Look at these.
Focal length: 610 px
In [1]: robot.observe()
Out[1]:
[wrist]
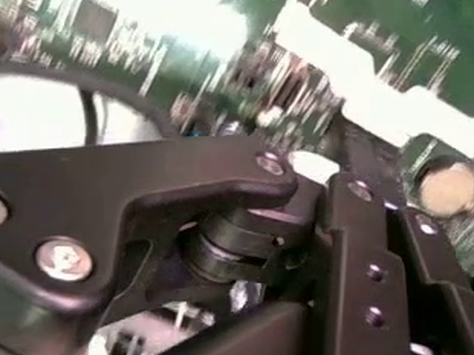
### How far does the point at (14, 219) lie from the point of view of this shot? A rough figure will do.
8 cm

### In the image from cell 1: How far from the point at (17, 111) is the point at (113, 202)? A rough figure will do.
14 cm

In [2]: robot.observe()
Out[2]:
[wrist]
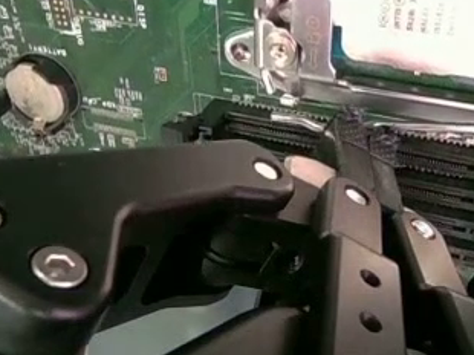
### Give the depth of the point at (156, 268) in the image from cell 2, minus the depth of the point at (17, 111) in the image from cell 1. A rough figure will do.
-12 cm

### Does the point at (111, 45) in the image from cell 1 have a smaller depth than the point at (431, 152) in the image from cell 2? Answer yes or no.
no

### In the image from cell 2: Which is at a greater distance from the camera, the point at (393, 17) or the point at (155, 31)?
the point at (155, 31)

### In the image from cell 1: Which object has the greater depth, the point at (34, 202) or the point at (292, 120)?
the point at (292, 120)

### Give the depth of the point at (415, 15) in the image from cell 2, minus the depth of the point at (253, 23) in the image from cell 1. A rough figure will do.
-5 cm

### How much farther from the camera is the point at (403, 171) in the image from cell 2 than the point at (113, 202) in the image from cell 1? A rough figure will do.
7 cm

